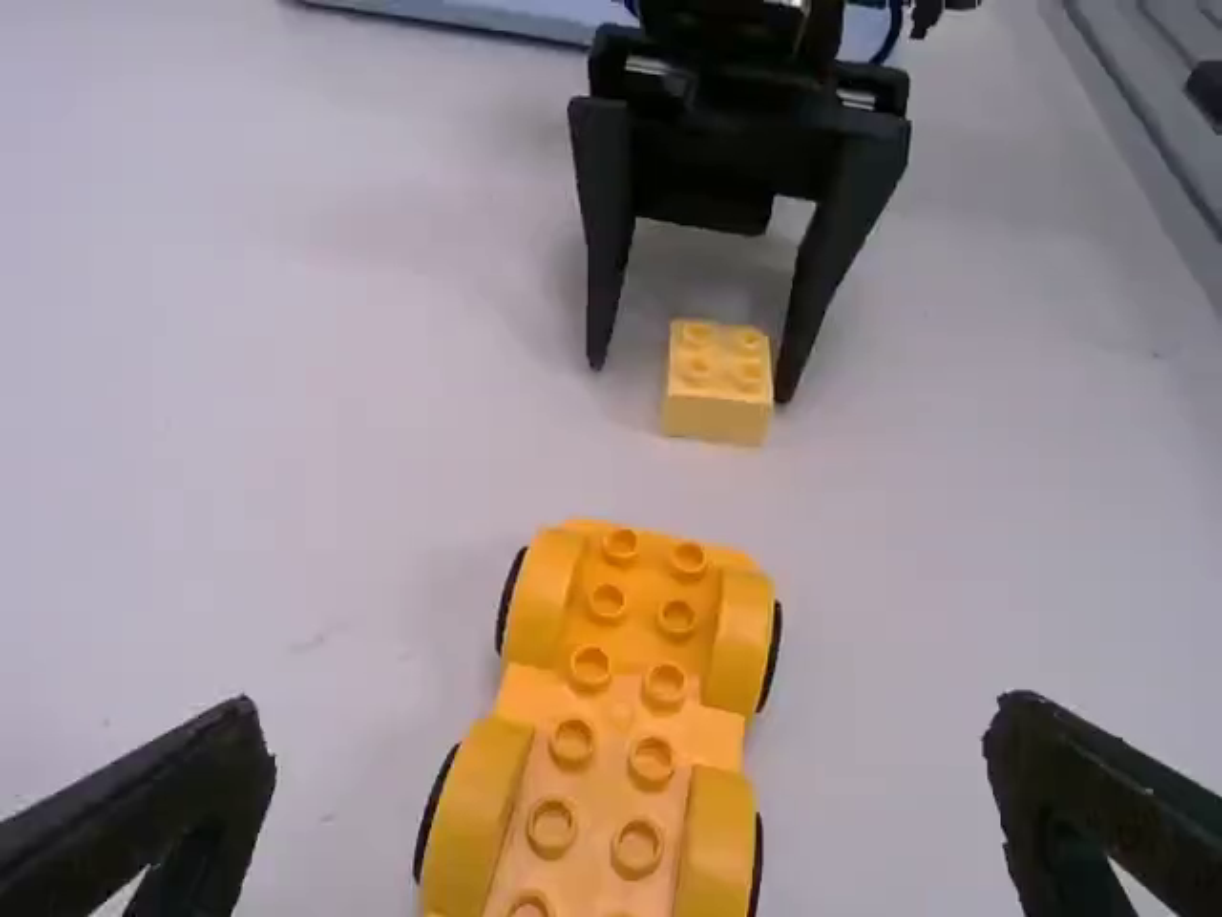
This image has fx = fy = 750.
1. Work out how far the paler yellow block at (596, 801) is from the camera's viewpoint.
139 millimeters
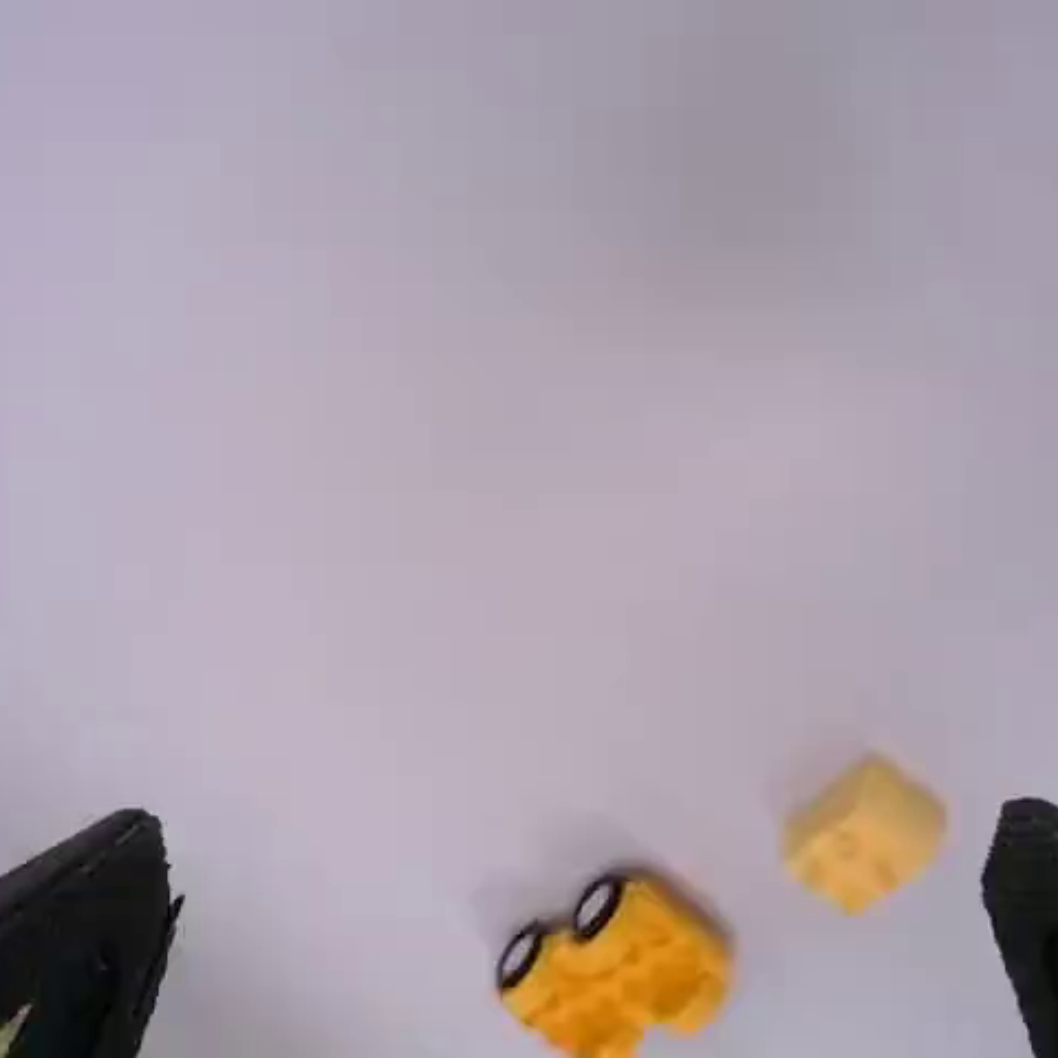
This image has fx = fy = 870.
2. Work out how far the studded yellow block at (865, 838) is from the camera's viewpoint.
285 millimeters
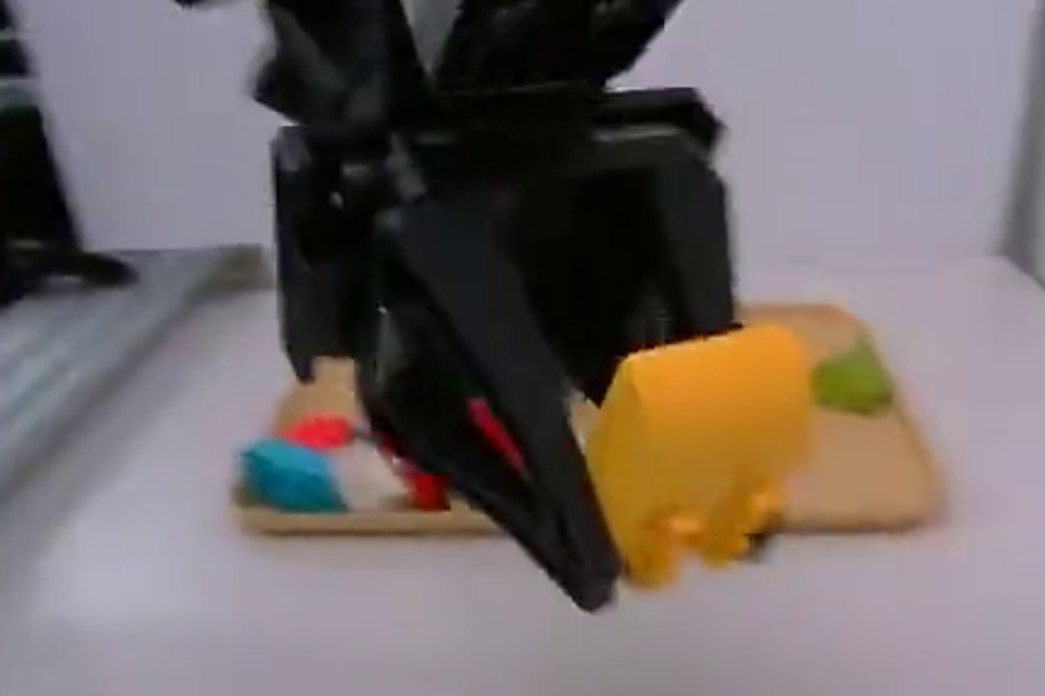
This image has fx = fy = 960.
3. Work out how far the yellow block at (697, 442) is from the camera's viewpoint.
149 millimeters
